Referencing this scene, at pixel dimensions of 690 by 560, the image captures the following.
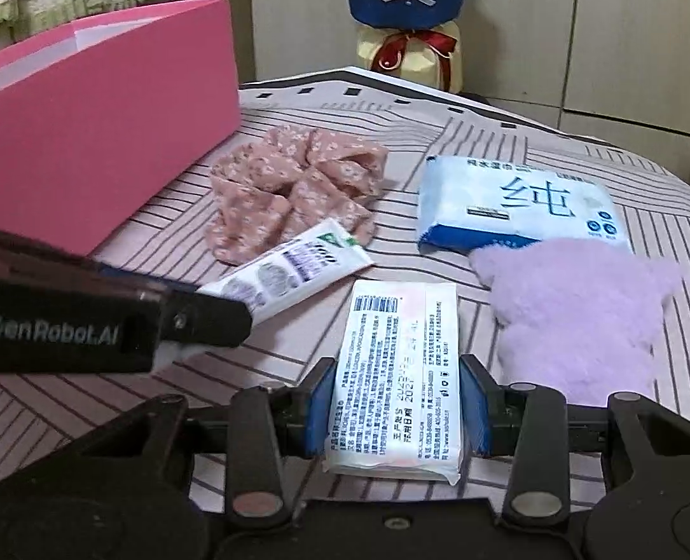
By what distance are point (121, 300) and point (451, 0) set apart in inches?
29.04

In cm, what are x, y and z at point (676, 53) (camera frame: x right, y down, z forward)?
(66.4, -46.4, 70.9)

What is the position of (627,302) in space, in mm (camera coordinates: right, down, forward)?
(114, 10, 168)

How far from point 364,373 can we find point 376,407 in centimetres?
1.3

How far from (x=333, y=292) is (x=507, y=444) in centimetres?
14.0

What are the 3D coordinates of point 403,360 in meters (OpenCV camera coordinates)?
(0.018, 0.024, 0.143)

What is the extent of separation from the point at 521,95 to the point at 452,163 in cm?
77.0

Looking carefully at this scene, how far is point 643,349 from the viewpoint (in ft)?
0.51

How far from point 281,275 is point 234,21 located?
1.19 metres

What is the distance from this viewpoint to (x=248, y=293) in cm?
20.1

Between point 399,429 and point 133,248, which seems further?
point 133,248

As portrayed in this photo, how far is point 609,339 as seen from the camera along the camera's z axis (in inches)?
6.03

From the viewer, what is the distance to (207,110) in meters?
0.33

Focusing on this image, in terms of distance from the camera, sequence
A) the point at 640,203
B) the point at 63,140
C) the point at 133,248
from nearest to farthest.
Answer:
1. the point at 63,140
2. the point at 133,248
3. the point at 640,203

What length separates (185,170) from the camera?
0.33 metres

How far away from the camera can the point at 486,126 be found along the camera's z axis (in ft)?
1.36

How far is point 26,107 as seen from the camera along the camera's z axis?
183mm

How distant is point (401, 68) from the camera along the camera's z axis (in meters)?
0.74

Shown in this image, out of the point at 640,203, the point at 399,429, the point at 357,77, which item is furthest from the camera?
the point at 357,77

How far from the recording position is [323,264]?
0.727 feet

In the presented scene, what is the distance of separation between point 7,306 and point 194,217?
0.22m

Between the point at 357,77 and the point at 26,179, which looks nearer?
the point at 26,179

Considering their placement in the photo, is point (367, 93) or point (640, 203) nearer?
point (640, 203)
